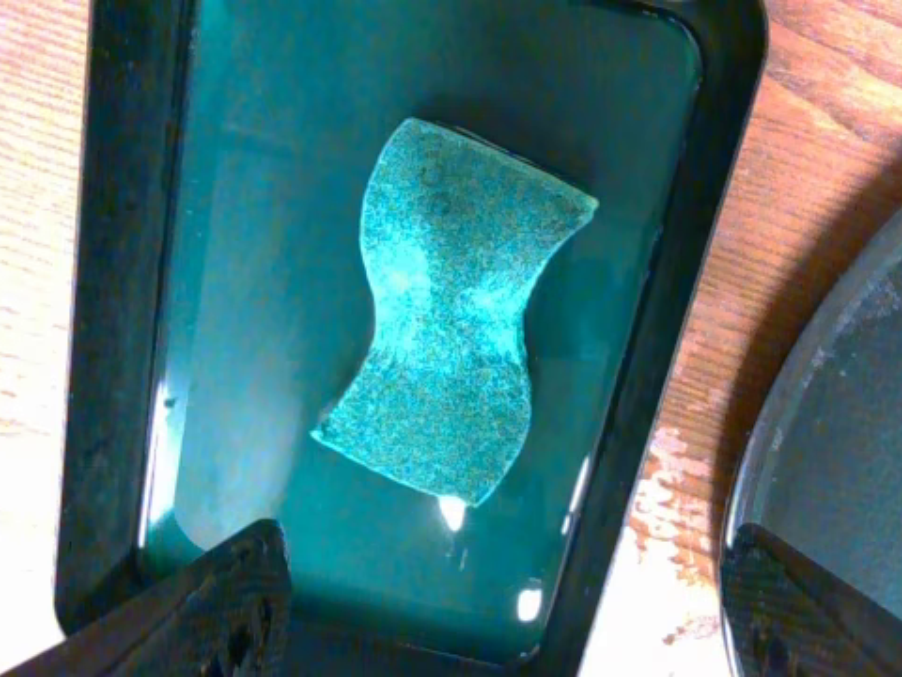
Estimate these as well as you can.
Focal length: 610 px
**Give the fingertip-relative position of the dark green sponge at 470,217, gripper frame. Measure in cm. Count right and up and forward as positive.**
(-1.1, 2.0, 12.7)

